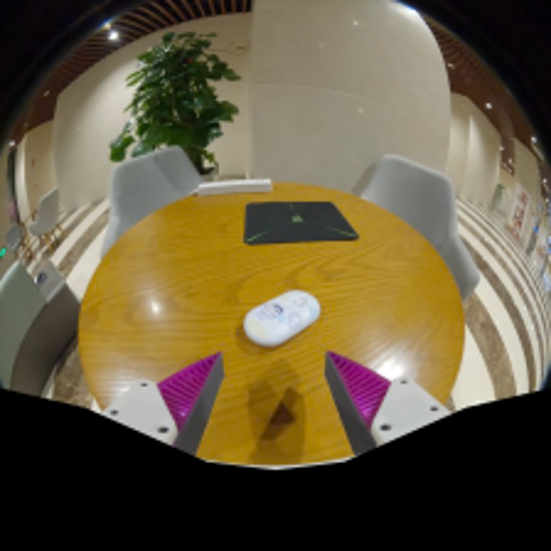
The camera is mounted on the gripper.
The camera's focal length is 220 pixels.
If the arm must approach the leafy green potted plant from the side without crossing over the white mouse in the image, should it come from the left or right?

Left.

Suppose a depth sensor read the white mouse as exactly as far away as the leafy green potted plant, and the reading for the leafy green potted plant was accurate. Was the reading for the white mouse too high or too low?

Too high.

Suppose one were moved onto the camera's line of sight to the other, both keeping their distances. Which of the white mouse or the leafy green potted plant would be blocked?

The leafy green potted plant.

Of the two ends of the x-interval covering the leafy green potted plant and the white mouse, which, left or right, is set by the white mouse?

Right.

